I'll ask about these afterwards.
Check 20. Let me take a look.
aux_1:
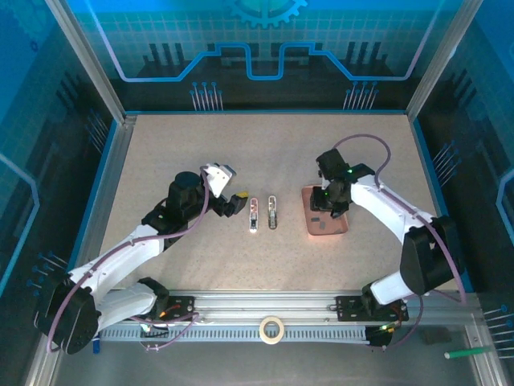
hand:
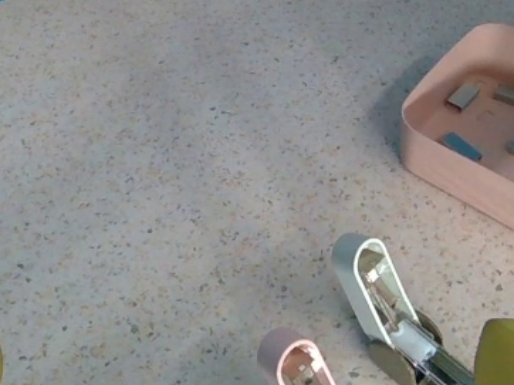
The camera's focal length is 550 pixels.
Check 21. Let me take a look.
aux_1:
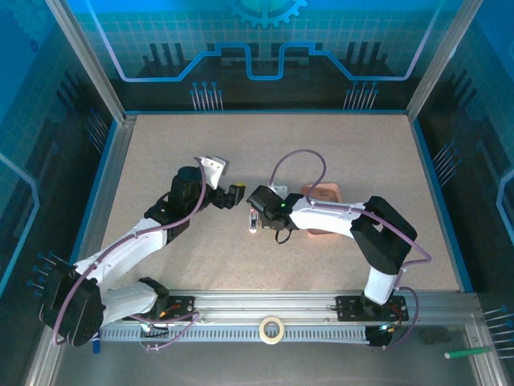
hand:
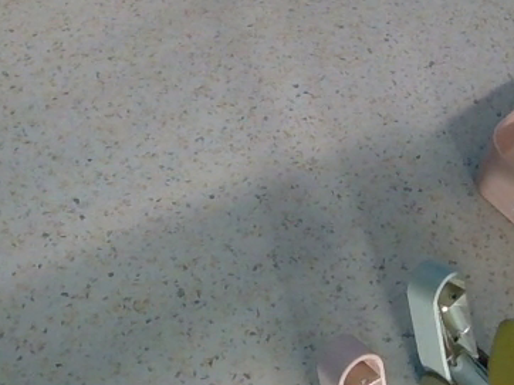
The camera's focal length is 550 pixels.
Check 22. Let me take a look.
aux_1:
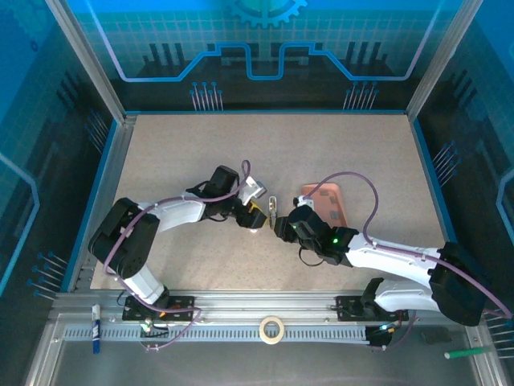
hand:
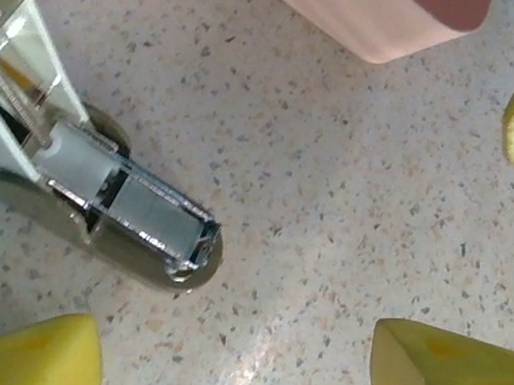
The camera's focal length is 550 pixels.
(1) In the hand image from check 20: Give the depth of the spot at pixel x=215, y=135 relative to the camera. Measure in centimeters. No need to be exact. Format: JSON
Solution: {"value_cm": 39}
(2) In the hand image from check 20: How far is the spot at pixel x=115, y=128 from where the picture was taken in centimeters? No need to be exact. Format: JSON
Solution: {"value_cm": 39}
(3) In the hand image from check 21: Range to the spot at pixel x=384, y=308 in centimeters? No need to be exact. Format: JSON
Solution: {"value_cm": 31}
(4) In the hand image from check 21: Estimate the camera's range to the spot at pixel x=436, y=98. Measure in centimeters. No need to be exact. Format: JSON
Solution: {"value_cm": 40}
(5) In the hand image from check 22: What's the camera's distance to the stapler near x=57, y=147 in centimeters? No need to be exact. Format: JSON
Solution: {"value_cm": 13}
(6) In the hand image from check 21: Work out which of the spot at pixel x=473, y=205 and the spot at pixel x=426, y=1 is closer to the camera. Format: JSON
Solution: {"value": "spot at pixel x=473, y=205"}
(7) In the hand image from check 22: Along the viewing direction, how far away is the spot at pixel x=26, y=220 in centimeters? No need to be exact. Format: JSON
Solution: {"value_cm": 15}
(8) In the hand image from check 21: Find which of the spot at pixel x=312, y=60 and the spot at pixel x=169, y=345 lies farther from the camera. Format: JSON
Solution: {"value": "spot at pixel x=312, y=60"}
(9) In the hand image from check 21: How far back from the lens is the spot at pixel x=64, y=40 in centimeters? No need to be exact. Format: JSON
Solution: {"value_cm": 39}
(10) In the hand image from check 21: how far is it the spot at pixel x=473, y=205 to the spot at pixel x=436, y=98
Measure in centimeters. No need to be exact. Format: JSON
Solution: {"value_cm": 9}
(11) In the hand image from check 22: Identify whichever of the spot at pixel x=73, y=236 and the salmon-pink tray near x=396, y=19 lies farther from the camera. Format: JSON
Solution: {"value": "salmon-pink tray near x=396, y=19"}
